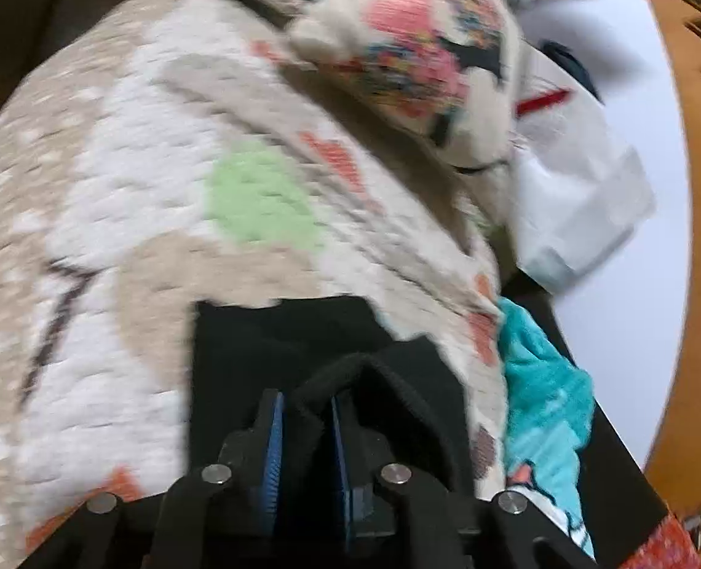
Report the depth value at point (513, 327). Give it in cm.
51.5 centimeters
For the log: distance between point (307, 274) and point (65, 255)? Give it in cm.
14.1 centimeters
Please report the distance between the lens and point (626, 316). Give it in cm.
66.5 centimeters
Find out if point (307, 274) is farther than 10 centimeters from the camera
yep
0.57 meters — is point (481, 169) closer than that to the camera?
yep
